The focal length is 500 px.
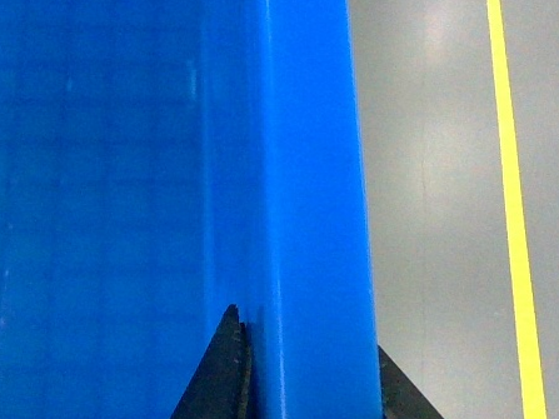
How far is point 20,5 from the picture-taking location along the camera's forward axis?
23.9cm

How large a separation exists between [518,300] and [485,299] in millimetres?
141

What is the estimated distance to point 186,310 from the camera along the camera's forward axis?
0.729ft

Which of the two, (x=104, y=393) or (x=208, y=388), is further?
(x=104, y=393)

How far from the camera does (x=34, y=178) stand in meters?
0.22

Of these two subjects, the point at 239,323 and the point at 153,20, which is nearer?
the point at 239,323

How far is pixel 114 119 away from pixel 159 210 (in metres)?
0.05

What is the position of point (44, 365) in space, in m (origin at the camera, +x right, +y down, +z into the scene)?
(-0.099, 0.066, 0.205)

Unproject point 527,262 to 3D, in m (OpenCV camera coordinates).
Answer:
(0.659, 0.140, 1.386)

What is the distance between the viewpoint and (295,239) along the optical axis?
0.245 ft

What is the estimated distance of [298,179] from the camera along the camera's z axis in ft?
0.25

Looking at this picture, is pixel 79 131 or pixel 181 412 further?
pixel 79 131

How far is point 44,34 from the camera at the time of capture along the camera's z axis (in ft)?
0.78

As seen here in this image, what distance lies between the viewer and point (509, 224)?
4.549ft

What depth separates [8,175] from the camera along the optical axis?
22.1cm

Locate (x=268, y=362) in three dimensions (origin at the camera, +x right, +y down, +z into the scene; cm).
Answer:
(-0.2, 2.3, 7.5)

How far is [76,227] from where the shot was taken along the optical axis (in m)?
0.22

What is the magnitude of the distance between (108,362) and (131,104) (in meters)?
0.12

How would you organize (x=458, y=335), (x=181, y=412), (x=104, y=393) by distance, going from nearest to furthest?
(x=181, y=412) → (x=104, y=393) → (x=458, y=335)

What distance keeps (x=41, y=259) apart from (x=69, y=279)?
1.5 centimetres

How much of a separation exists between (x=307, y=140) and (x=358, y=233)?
0.053 ft

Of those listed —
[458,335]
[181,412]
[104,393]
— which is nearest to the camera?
[181,412]

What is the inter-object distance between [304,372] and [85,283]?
0.553 ft
